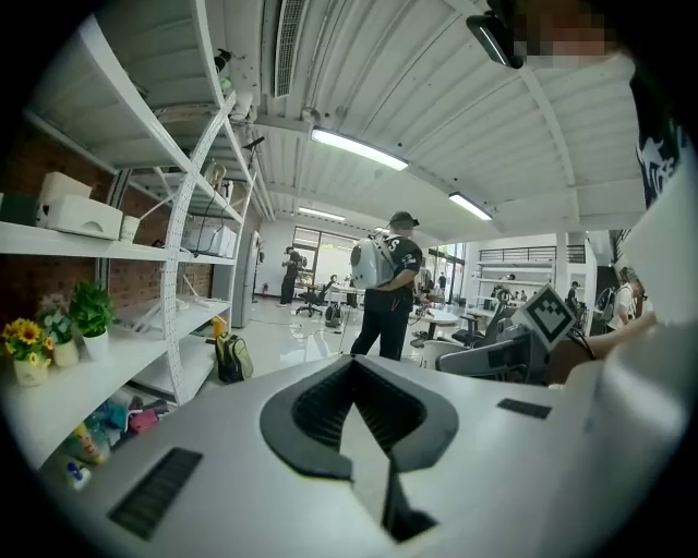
- At what distance from the camera does the backpack at x=371, y=264 appear?
- 3.7 ft
- At what distance from the camera does the spot at pixel x=442, y=140 appear?
- 5.1 ft
- At what distance from the camera does the spot at pixel x=460, y=191 appear?
- 8.2 ft
- At what distance from the camera does the spot at pixel x=314, y=305 appear?
- 13.8 ft
- At what distance from the camera does the spot at pixel x=396, y=289 appear?
- 4.0 ft
- At what distance from the camera does the spot at pixel x=457, y=280 appear?
- 13.7 ft
- Which one is more in the foreground, the spot at pixel x=305, y=374 or the spot at pixel x=320, y=335?
- The spot at pixel x=305, y=374
